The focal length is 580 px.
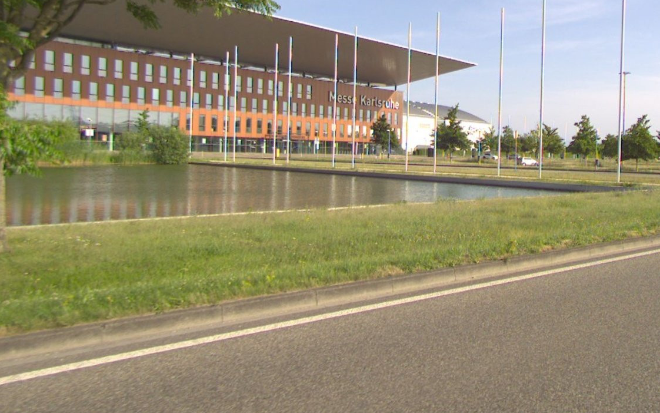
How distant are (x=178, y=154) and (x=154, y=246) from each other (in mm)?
55271

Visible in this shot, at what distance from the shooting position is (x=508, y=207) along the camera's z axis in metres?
17.4

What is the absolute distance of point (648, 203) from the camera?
64.0ft

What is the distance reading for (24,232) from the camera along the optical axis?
1231 centimetres

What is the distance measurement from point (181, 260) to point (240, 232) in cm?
254

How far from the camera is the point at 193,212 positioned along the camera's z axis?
15.6m

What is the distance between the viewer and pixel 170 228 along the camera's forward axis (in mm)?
13057

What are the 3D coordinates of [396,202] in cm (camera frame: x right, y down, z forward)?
(225, -12, 1953)

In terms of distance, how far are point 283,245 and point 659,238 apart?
695cm

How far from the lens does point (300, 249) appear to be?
11.0 m

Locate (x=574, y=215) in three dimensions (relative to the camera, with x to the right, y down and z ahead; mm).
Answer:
(6925, 289, 15866)

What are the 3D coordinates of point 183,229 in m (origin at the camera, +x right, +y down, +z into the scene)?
(-3.02, 0.44, 12.97)

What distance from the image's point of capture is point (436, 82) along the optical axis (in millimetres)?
43334

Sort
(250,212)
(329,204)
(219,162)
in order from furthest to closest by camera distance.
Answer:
(219,162) > (329,204) > (250,212)

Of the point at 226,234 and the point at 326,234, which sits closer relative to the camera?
the point at 226,234

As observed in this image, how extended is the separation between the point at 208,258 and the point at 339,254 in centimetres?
231

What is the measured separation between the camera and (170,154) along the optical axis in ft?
211

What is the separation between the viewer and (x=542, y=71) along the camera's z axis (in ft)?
121

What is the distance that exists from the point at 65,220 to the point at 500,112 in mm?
33295

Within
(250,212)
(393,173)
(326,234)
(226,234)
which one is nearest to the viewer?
(226,234)

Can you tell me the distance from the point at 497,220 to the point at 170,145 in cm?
5390

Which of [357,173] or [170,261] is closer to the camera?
[170,261]
